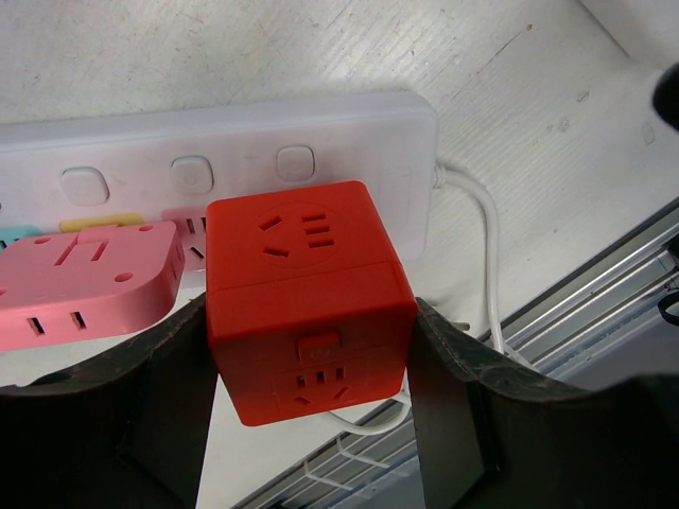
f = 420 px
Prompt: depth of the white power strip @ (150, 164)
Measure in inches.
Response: I'd estimate 6.4 in.

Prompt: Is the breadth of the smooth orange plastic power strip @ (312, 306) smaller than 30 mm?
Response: no

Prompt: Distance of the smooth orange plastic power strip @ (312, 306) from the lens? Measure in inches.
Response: 4.5 in.

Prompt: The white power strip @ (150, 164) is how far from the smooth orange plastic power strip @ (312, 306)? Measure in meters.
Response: They're about 0.095 m apart.

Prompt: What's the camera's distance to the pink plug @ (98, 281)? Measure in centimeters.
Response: Looks like 13.5 cm.

